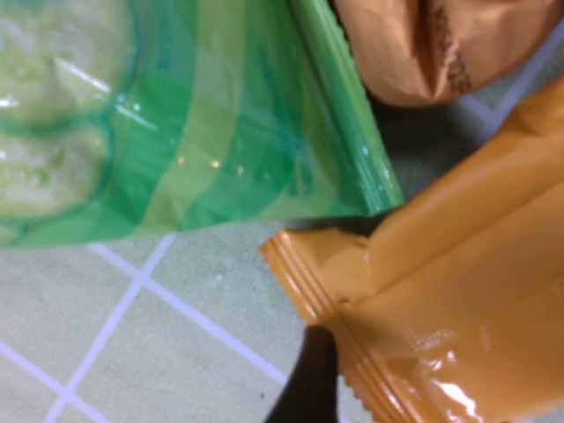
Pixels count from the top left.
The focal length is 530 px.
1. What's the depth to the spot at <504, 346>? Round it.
4 inches.
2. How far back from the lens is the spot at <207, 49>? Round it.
3 inches.
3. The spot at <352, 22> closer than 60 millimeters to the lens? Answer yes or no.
No.
